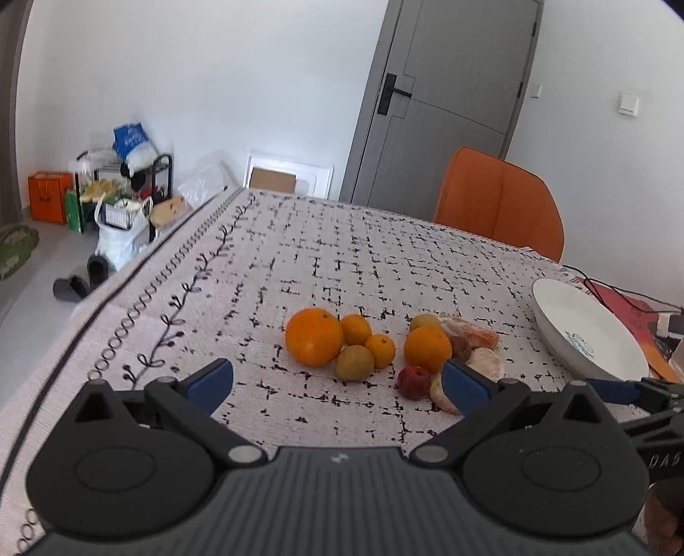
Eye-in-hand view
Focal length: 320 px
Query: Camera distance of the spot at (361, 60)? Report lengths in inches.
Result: 52.0 inches.
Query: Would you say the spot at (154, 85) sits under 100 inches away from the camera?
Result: Yes.
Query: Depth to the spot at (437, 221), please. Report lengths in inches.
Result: 28.9 inches.
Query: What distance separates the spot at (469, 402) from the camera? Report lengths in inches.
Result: 4.0 inches.
